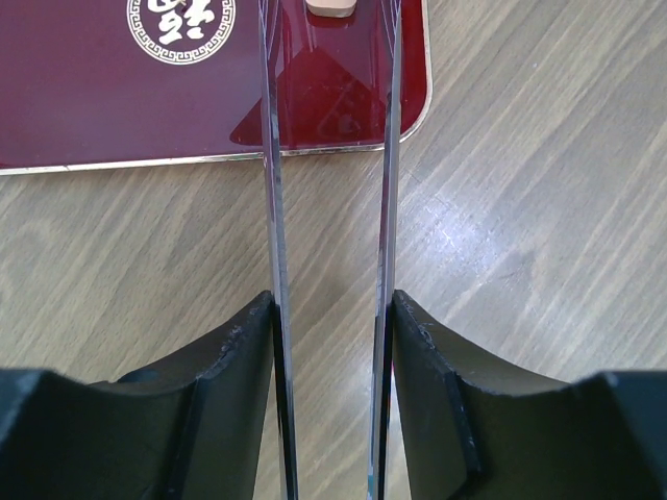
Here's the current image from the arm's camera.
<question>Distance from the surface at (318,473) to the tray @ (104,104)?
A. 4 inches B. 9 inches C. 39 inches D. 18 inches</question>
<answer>B</answer>
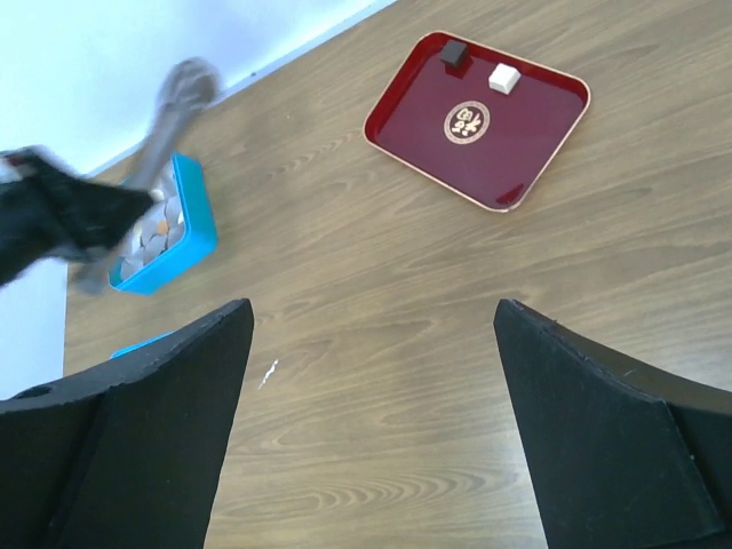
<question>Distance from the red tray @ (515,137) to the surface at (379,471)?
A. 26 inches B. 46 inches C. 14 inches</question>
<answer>C</answer>
